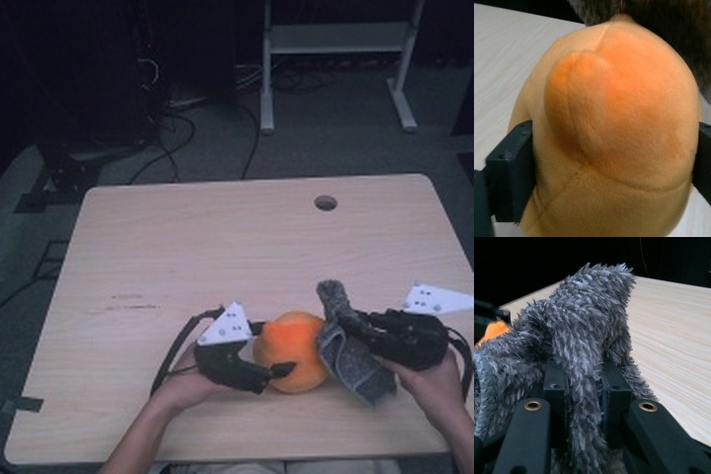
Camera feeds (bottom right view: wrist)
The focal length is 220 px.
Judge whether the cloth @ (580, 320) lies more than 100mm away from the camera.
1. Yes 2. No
2
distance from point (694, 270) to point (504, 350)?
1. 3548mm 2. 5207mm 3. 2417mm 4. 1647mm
4
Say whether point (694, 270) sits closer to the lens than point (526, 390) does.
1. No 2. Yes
1
